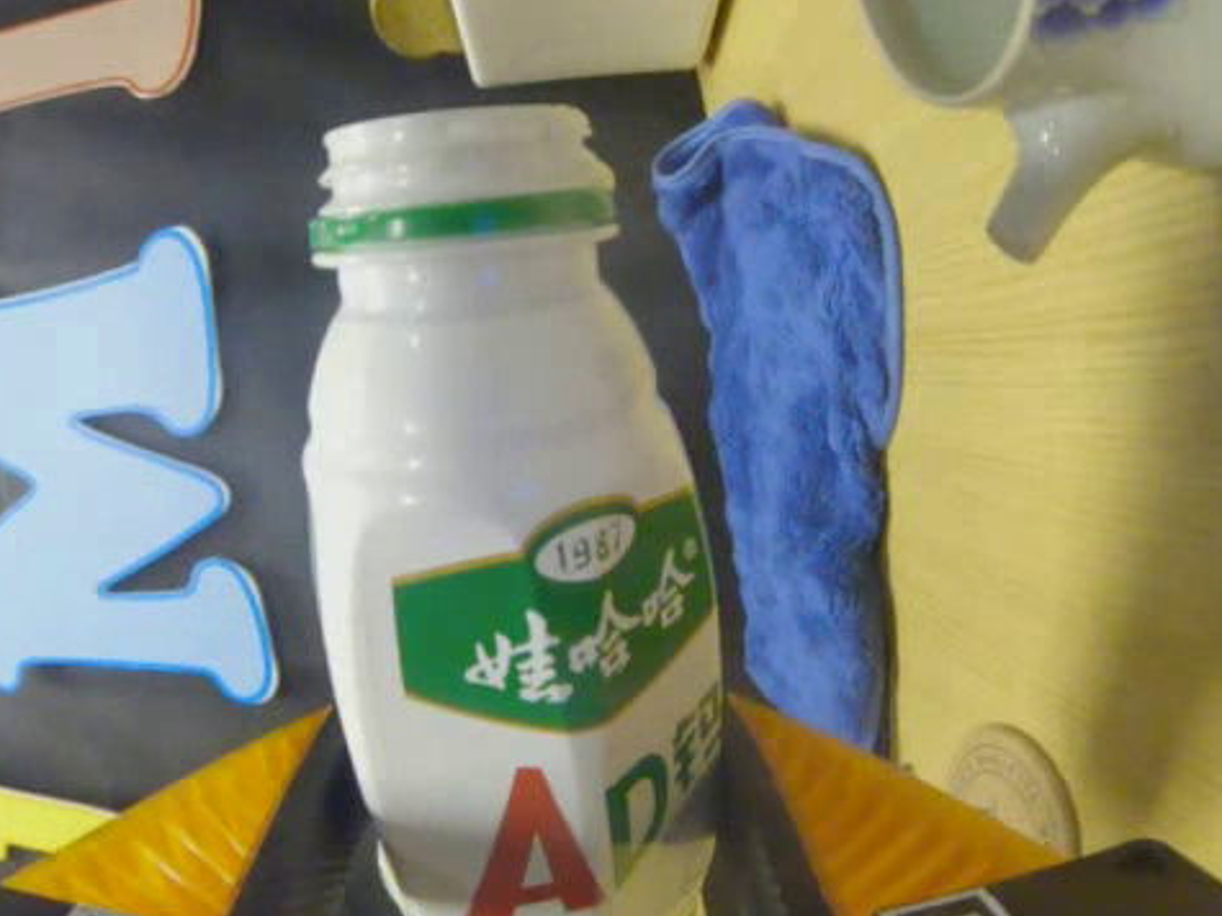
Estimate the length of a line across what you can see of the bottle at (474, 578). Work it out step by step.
Physical span ≈ 4.9 cm
Endpoints: (318, 599), (706, 548)
Apparent span = √((706 − 318)² + (599 − 548)²) = 391 px
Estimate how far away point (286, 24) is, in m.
0.586
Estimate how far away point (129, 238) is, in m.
0.599
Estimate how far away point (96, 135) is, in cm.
60.6
